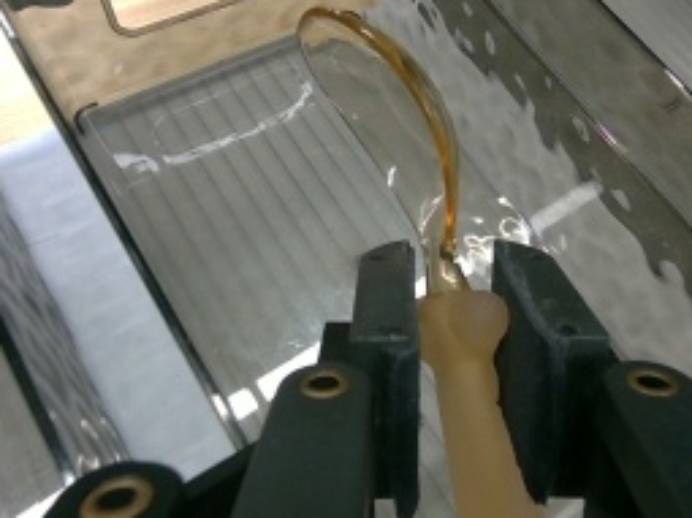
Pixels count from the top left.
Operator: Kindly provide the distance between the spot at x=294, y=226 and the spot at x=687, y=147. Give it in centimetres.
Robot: 16.1 cm
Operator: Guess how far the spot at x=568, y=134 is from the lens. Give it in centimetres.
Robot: 20.8 cm
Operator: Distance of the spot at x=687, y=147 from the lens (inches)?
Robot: 8.4 in
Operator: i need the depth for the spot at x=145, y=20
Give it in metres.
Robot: 0.250 m
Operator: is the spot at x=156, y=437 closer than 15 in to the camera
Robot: Yes
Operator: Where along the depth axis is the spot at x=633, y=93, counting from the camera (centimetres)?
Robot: 22.4 cm
